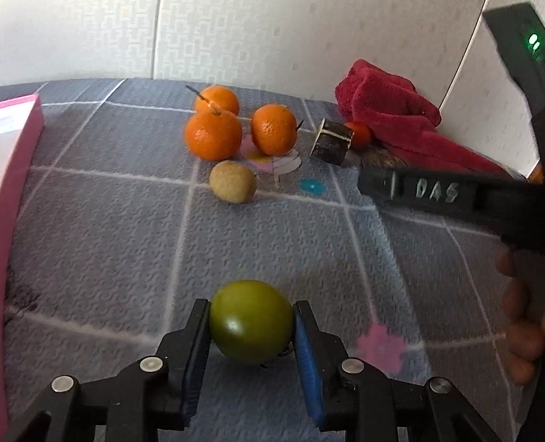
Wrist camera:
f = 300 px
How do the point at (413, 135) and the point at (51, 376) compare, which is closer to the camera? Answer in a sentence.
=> Comparing the point at (413, 135) with the point at (51, 376), the nearer to the camera is the point at (51, 376).
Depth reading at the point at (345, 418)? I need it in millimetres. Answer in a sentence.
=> The point at (345, 418) lies at roughly 63 mm from the camera.
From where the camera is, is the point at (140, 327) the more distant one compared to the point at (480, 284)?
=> No
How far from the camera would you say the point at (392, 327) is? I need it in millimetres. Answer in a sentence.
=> Seen from the camera, the point at (392, 327) lies at a depth of 148 mm.
